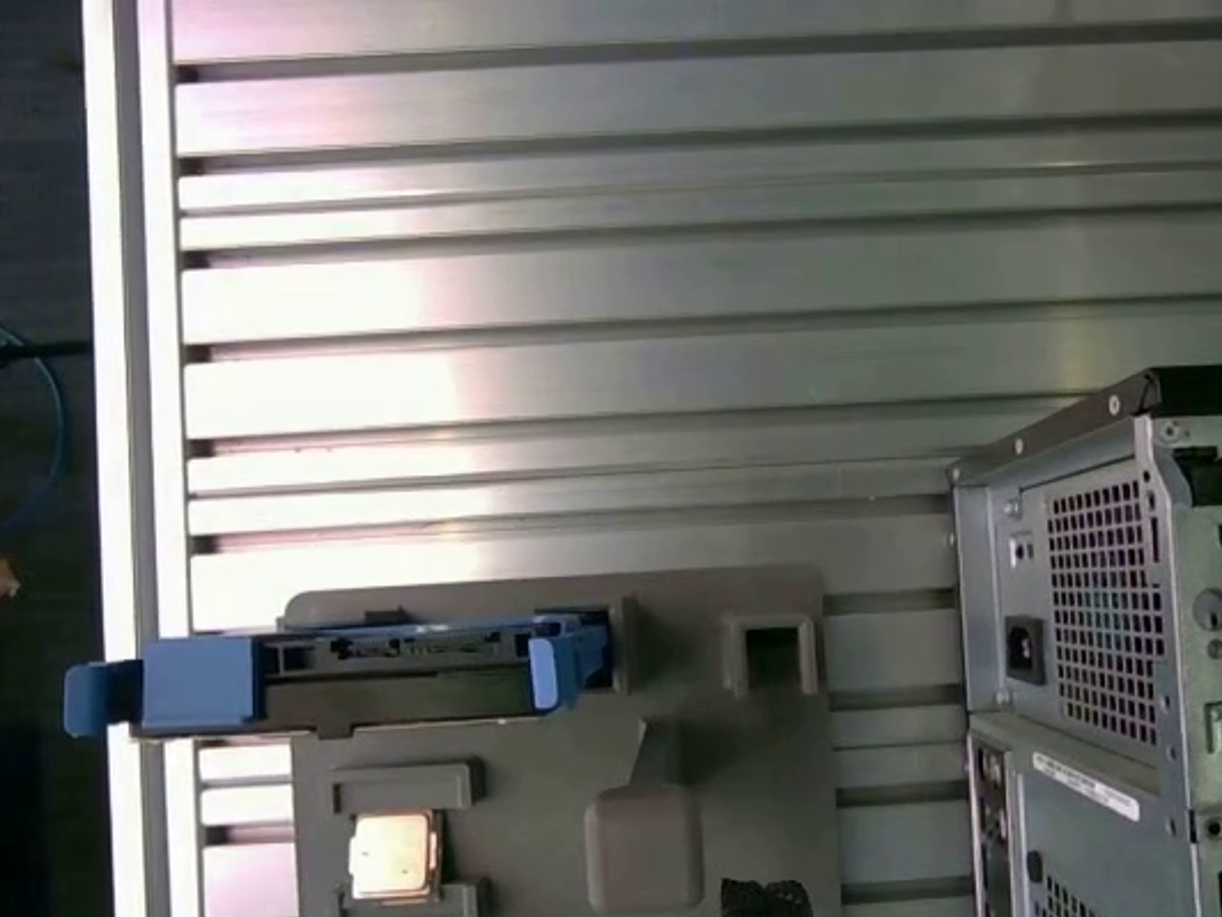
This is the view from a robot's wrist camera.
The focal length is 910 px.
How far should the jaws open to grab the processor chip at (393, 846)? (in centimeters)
About 3.4 cm.

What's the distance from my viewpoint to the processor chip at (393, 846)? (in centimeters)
About 35.3 cm.

